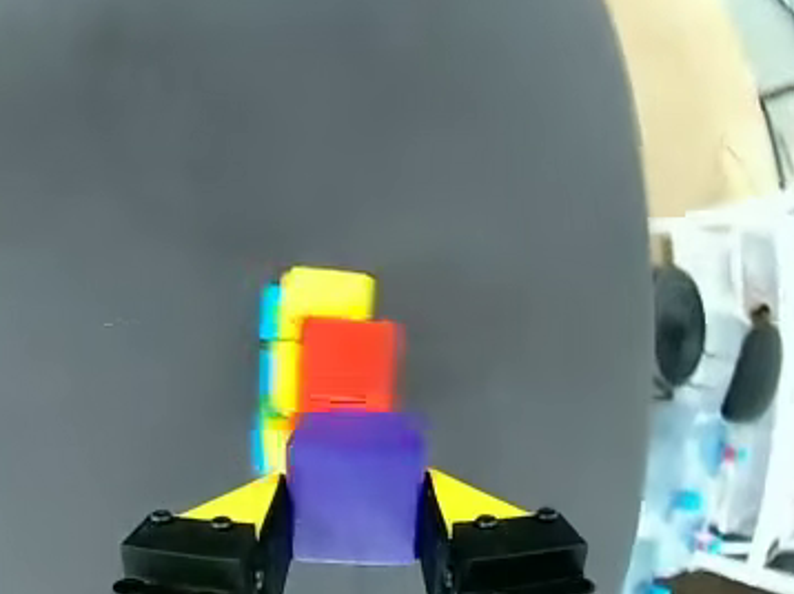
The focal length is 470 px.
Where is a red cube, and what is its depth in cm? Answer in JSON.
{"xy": [349, 357], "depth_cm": 16.4}
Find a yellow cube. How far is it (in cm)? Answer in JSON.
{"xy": [316, 291], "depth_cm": 19.0}
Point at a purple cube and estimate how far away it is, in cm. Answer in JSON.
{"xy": [353, 462], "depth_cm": 9.0}
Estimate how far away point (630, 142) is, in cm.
38.6
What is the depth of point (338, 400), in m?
0.162
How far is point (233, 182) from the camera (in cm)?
26.6
